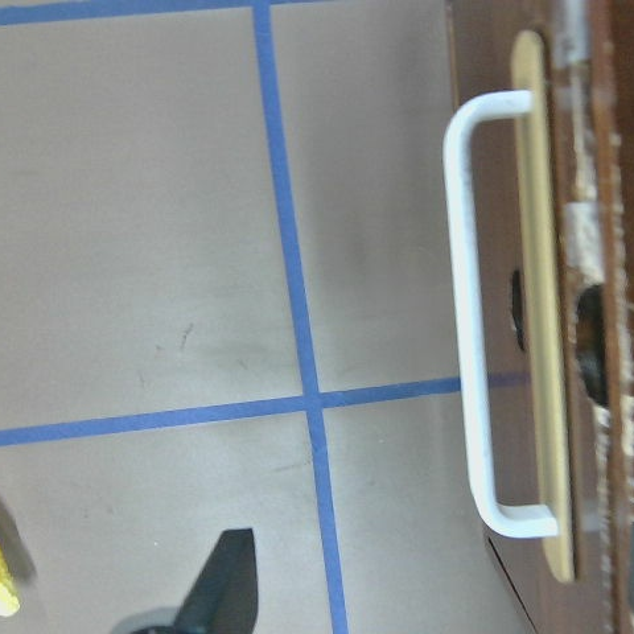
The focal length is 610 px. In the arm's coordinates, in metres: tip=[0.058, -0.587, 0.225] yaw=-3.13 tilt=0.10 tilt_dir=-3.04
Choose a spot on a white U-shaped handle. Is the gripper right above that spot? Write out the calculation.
White U-shaped handle: at (532, 521)
Spot straight below the gripper: (375, 374)
Error right in the image ≈ 0.048 m
Error up in the image ≈ -0.028 m
Image right, in the arm's axes = (cos(yaw), sin(yaw)) = (cos(-3.13), sin(-3.13)) = (-1.000, -0.012)
Image up, in the arm's axes = (-sin(yaw), cos(yaw)) = (0.012, -1.000)
Move = error right × image right + error up × image up = 0.048 × (-1.000, -0.012) + (-0.028) × (0.012, -1.000) = (-0.048, 0.027) m
Target = tip + move = (0.058, -0.587) + (-0.048, 0.027) = (0.010, -0.560) m
Distance to move = √((-0.048)² + 0.027²) = 0.055 m
Lined up (within 0.02 m)? 0.055 ≥ 0.02, so no
